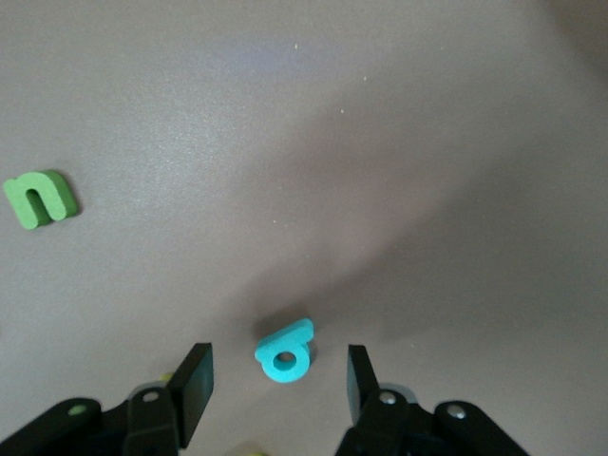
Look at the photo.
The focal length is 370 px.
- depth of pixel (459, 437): 3.7 inches.
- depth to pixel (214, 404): 7.8 inches.
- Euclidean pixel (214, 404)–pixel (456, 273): 5.7 inches.
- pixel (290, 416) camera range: 7.8 inches.
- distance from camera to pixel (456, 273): 7.0 inches.
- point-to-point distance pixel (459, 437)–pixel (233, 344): 4.8 inches.
